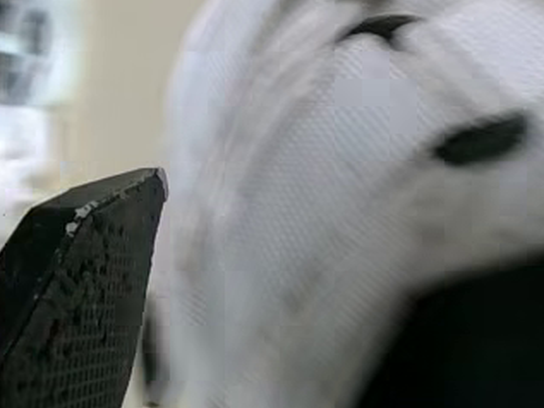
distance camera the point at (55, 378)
7.0 cm
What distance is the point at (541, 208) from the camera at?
8.5 cm
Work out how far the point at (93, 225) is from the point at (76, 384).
1.7 cm
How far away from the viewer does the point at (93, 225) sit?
7.9 cm
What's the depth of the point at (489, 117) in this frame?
8.5 cm
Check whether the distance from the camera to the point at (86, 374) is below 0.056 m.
nope
